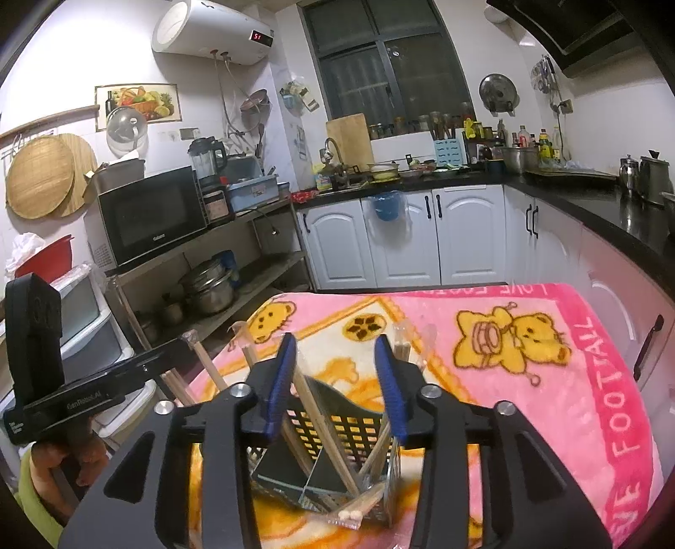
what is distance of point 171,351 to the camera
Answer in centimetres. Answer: Looking through the camera, point 171,351 is about 15.4 centimetres away.
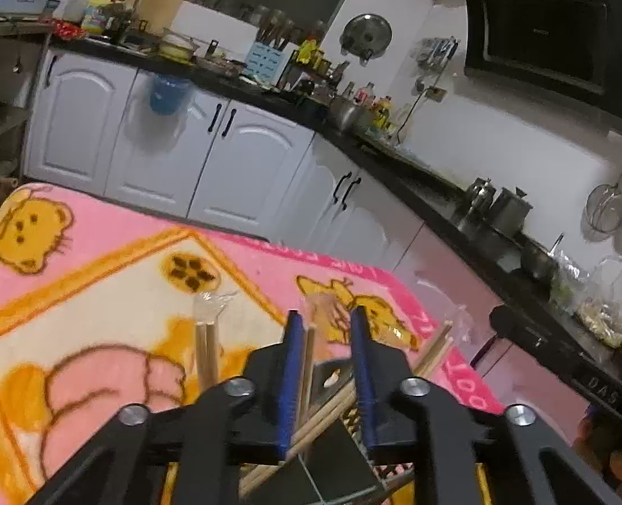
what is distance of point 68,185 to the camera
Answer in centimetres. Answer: Looking through the camera, point 68,185 is about 123.6 centimetres away.
